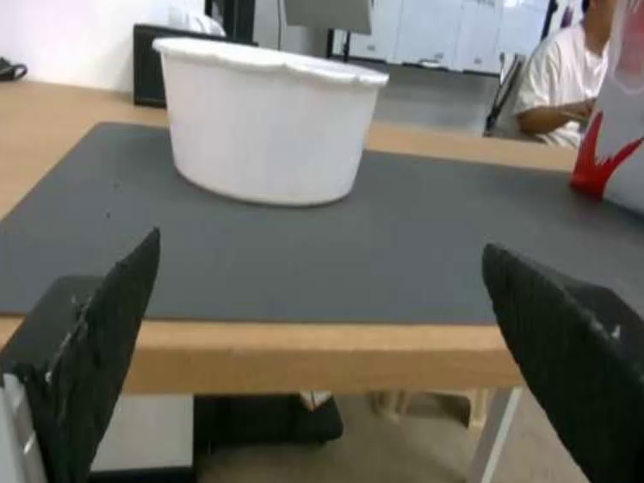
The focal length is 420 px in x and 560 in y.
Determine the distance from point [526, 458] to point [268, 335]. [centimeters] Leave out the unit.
143.9
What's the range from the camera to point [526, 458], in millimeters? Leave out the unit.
1398
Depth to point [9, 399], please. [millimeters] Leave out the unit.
68
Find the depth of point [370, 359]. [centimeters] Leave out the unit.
24.6
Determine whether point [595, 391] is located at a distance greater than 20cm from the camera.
No.
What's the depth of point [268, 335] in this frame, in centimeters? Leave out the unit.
23.3
